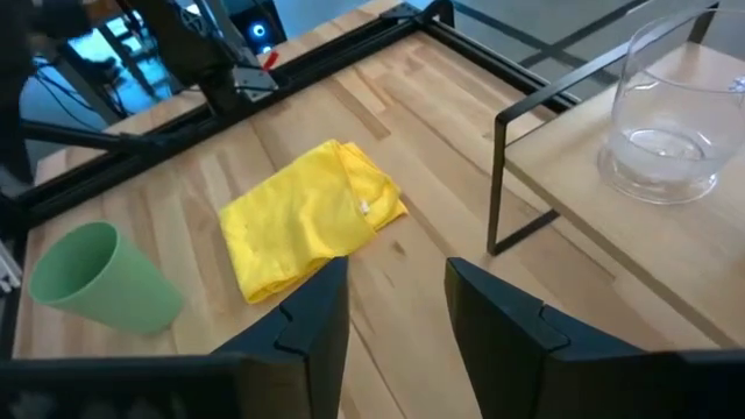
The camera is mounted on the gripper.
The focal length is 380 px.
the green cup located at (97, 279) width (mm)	83
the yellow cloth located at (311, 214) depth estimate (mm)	463
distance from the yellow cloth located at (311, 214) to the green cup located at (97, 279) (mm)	222
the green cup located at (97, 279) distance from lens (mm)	324
